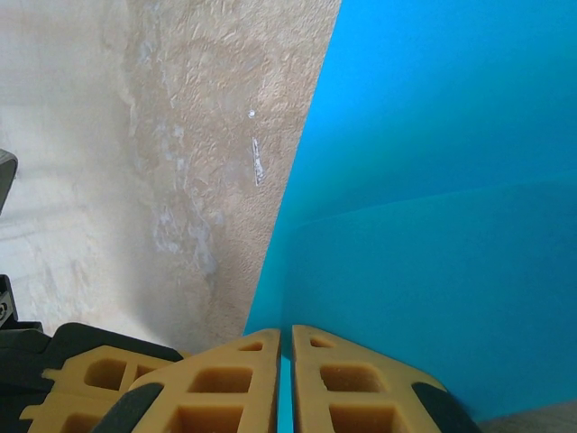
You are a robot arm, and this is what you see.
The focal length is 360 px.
Q1. How far is the point at (179, 176) from where the picture was taken? I need it in inches.
A1. 4.7 inches

Q2. Compute the depth of the point at (351, 48) in camera coordinates. I need it in inches.
A2. 2.6 inches

Q3. How much distance separates the camera from the point at (286, 224)? I need it in inches.
A3. 3.4 inches

Q4. What's the camera's distance to the point at (326, 178)? I need it in inches.
A4. 3.0 inches

Q5. Tell me which of the point at (77, 179) and the point at (212, 268) sits nearer to the lens.
A5. the point at (212, 268)

Q6. How far apart, point to point, are the point at (179, 176) and the point at (212, 268)? I need it in inches.
A6. 1.3 inches

Q7. Guess how far the point at (159, 132) is from the lens. I need it in inches.
A7. 4.9 inches

Q8. Let me check the distance from the point at (77, 179) to the point at (326, 178). I need it in inches.
A8. 6.7 inches

